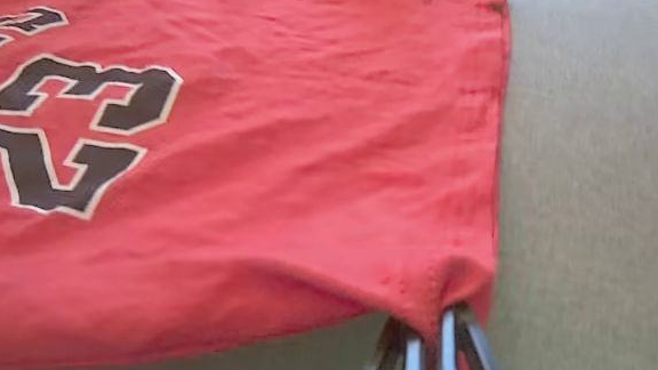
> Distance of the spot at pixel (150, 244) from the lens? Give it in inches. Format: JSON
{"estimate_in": 8}
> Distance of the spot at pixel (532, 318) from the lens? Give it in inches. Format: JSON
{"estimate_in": 7}
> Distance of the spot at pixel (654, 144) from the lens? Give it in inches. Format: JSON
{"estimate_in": 9}
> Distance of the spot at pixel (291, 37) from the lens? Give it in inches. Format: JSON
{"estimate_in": 12}
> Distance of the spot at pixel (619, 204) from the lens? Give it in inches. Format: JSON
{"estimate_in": 8}
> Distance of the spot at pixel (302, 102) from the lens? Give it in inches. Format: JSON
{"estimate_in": 10}
